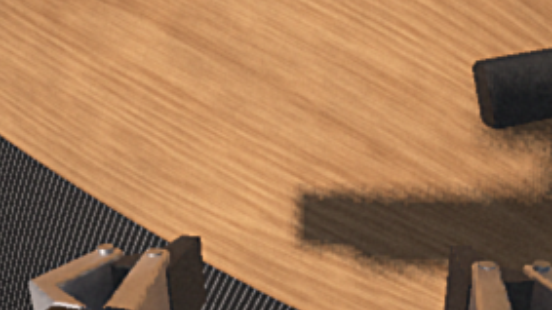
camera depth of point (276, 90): 235 millimeters
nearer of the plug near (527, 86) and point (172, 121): the plug near (527, 86)
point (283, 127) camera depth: 238 millimeters
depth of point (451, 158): 228 millimeters
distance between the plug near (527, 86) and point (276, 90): 120 millimeters
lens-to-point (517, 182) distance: 225 millimeters
